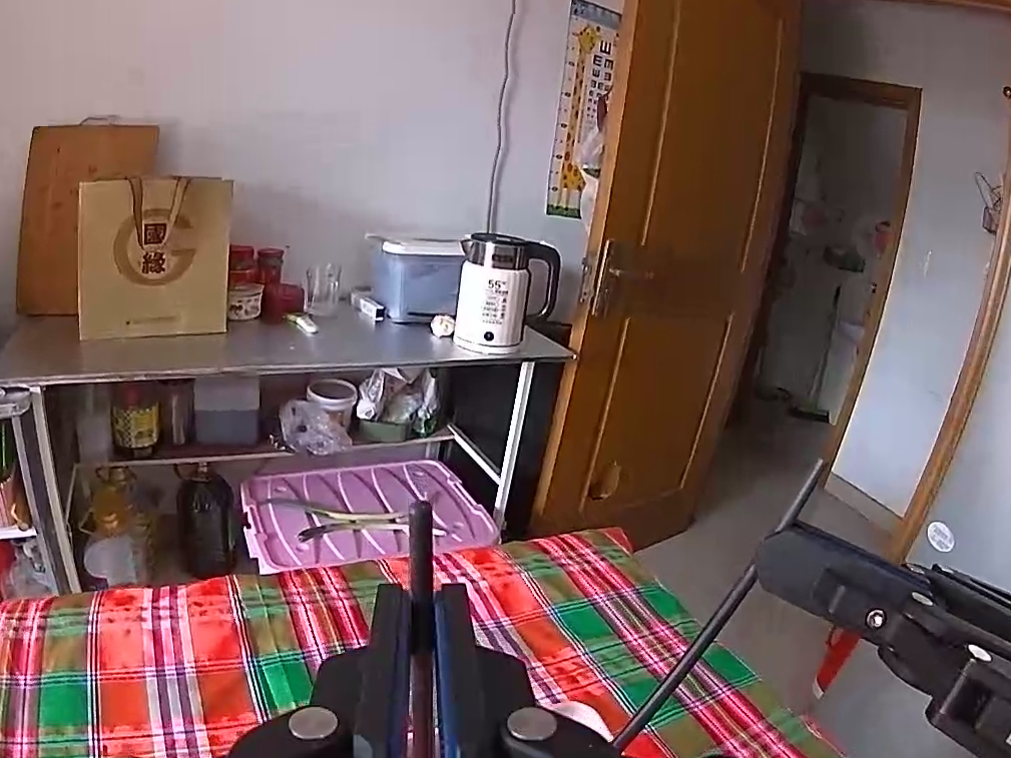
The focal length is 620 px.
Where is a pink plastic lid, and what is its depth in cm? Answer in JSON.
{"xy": [363, 490], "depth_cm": 148.6}
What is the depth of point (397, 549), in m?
1.29
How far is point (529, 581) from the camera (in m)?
0.64
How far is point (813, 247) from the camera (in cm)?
308.9
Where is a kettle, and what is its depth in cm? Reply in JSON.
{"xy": [496, 281], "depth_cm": 121.8}
